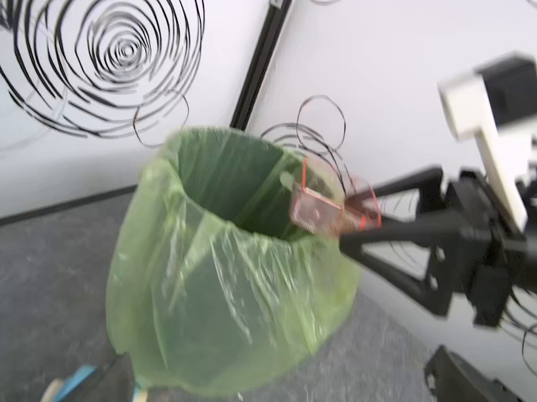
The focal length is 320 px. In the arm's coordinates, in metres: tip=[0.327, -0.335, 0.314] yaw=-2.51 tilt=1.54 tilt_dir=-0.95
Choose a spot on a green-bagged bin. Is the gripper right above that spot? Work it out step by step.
Green-bagged bin: pixel (231, 291)
Going straight down, the gripper lands: below the image
Offset right in the image ≈ 0.001 m
Offset up in the image ≈ 0.118 m
Image right, in the arm's axes = (cos(yaw), sin(yaw)) = (cos(-2.51), sin(-2.51)) = (-0.807, -0.590)
Image up, in the arm's axes = (-sin(yaw), cos(yaw)) = (0.590, -0.807)
Move = offset right * image right + offset up * image up = 0.001 * (-0.807, -0.590) + 0.118 * (0.590, -0.807) = (0.069, -0.096) m
Target = tip + move = (0.327, -0.335) + (0.069, -0.096) = (0.396, -0.431) m
Length of the move = sqrt(0.069^2 + (-0.096)^2) = 0.118 m
Lined up (within 0.02 m)? 0.118 >= 0.02, so no
